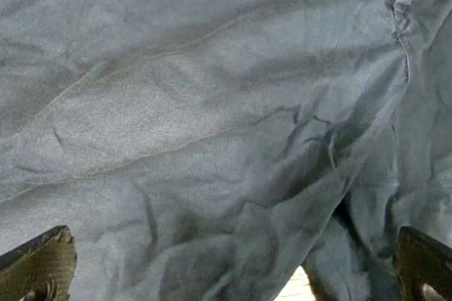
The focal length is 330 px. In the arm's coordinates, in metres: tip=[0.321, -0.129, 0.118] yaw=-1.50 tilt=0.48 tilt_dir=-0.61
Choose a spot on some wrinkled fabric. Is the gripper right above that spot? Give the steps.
Wrinkled fabric: at (215, 94)
Spot straight below the gripper: (173, 159)
Offset right in the image ≈ 0.028 m
Offset up in the image ≈ 0.043 m
Image right, in the arm's axes = (cos(yaw), sin(yaw)) = (cos(-1.50), sin(-1.50)) = (0.071, -0.997)
Image up, in the arm's axes = (-sin(yaw), cos(yaw)) = (0.997, 0.071)
Move = offset right * image right + offset up * image up = 0.028 * (0.071, -0.997) + 0.043 * (0.997, 0.071) = (0.045, -0.025) m
New position = tip + move = (0.321, -0.129) + (0.045, -0.025) = (0.366, -0.154) m
Distance to move = sqrt(0.045^2 + (-0.025)^2) = 0.051 m
Lined up (within 0.02 m)? 0.051 >= 0.02, so no
